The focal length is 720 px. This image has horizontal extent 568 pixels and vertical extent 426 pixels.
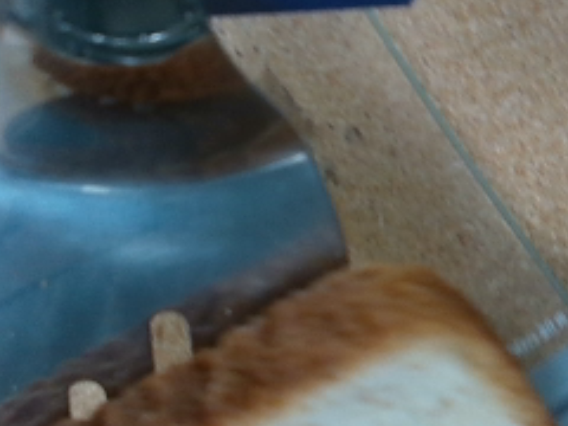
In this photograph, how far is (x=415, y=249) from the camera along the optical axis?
0.205 m

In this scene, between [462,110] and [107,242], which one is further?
[462,110]

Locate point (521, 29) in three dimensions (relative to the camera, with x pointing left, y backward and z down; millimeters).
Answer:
(-64, -198, -49)

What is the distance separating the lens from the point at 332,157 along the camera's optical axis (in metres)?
0.198

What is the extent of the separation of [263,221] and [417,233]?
0.421 feet

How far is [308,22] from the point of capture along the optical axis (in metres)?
0.191

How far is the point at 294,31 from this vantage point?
0.191 meters

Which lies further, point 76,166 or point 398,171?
point 398,171

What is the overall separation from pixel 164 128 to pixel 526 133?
148mm

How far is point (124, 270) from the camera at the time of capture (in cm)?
8.1

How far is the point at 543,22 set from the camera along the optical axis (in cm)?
19.8

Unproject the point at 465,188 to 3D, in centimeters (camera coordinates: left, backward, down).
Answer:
(-5.0, -20.4, -0.7)

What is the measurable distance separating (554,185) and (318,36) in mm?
79

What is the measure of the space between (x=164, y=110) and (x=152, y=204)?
0.035 feet

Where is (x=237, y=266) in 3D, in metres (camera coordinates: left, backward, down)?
(0.005, -0.083, 0.006)

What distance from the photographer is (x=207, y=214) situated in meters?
0.081

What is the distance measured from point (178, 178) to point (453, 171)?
0.136 m

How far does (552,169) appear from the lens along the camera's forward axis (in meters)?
0.206

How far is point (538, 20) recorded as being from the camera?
0.198 metres

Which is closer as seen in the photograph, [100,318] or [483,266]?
[100,318]

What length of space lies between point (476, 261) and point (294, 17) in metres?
0.085
